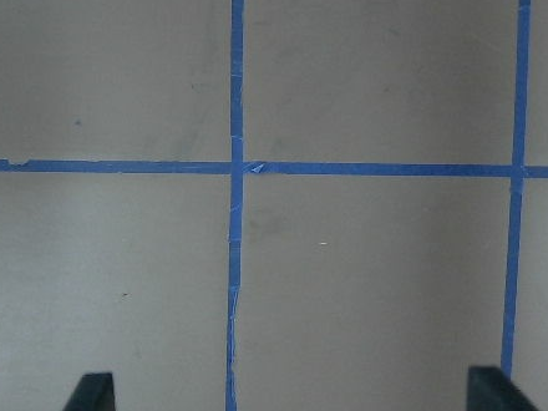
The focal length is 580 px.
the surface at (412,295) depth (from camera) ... 505 millimeters
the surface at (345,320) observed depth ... 505 millimeters
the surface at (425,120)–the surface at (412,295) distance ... 149 millimeters
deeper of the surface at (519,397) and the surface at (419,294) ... The surface at (419,294)
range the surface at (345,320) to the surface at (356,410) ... 81 millimeters
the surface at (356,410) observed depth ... 517 millimeters
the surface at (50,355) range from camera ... 493 millimeters
